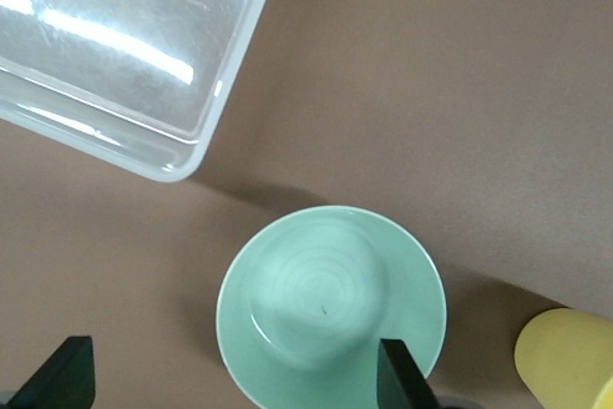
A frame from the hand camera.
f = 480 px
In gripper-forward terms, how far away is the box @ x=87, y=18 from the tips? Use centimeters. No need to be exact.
12 centimeters more.
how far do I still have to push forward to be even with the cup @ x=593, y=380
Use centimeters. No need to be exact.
6 centimeters in the pointing direction.
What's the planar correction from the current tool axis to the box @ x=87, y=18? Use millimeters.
Move the gripper 91 millimeters to the left and 147 millimeters up.
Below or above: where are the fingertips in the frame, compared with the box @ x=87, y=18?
In the frame, the fingertips are below the box @ x=87, y=18.
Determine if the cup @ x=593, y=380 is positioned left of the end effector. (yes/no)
no
